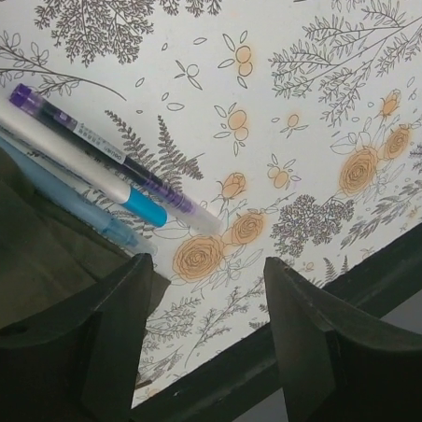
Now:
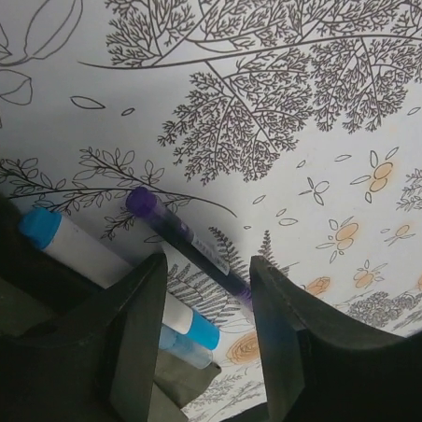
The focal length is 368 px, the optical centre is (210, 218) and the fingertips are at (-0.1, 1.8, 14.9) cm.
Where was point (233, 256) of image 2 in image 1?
[138, 143]
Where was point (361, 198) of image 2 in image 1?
[235, 83]
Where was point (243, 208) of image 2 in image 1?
[129, 91]
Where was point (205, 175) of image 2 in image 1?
[85, 57]
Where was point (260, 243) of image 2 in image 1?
[158, 129]
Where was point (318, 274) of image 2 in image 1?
[230, 169]
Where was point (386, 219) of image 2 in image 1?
[270, 107]
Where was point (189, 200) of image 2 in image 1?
[78, 81]
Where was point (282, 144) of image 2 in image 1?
[140, 27]
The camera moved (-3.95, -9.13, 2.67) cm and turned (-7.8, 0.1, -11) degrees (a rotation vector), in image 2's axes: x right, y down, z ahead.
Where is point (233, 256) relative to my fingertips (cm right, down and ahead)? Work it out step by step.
In image 1: (138, 143)
Lens distortion: small
Without the rotation = (138, 143) rotated by (7.8, -0.1, 11) degrees = (156, 76)
Shift in y = 76 - 256 = -180 px
Pixels from centre = 76 - 218 = -142 px
Depth = (focal length * move down - pixels from centre * move ahead) / shift = (368 * (-9.13) - (-142) * 2.67) / (-180) = (-3359.84 - (-379.14)) / (-180) = -2980.7 / (-180) = 16.6 cm
Right of the camera = (x - centre x) * depth / focal length = (233 - 210) * 16.6 / 368 = 1.0 cm
Down from the camera = (y - centre y) * depth / focal length = (256 - 218) * 16.6 / 368 = 1.7 cm
Offset = (right, down, depth) - fingertips = (1.0, 1.7, 16.6) - (-0.1, 1.8, 14.9) = (1.1, -0.1, 1.7) cm
Would closing now pinch that exact spot? maybe
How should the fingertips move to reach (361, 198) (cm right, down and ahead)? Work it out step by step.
In image 1: (235, 83)
Lens distortion: small
Without the rotation = (235, 83) rotated by (7.8, -0.1, 11) degrees = (268, 31)
Shift in y = 31 - 198 = -167 px
Pixels from centre = 31 - 218 = -187 px
Depth = (focal length * move down - pixels from centre * move ahead) / shift = (368 * (-9.13) - (-187) * 2.67) / (-167) = (-3359.84 - (-499.29)) / (-167) = -2860.55 / (-167) = 17.1 cm
Right of the camera = (x - centre x) * depth / focal length = (361 - 210) * 17.1 / 368 = 7.0 cm
Down from the camera = (y - centre y) * depth / focal length = (198 - 218) * 17.1 / 368 = -0.9 cm
Offset = (right, down, depth) - fingertips = (7.0, -0.9, 17.1) - (-0.1, 1.8, 14.9) = (7.1, -2.7, 2.2) cm
Would closing now pinch that exact spot? no
